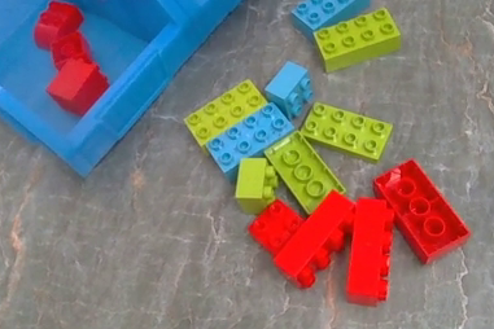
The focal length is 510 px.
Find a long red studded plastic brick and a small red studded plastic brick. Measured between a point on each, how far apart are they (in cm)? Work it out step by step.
Long red studded plastic brick: pixel (304, 254), depth ≈ 32.8 cm
Small red studded plastic brick: pixel (428, 222), depth ≈ 33.0 cm
Gap across the image ≈ 8.4 cm
Depth gap = 33.0 − 32.8 = 0.2 cm
Distance = √(gap across the image² + depth gap²) = √(8.4² + 0.2²) = 8.4 cm
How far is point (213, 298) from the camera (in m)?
0.360
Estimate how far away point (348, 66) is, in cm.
42.6
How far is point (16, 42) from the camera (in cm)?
53.4
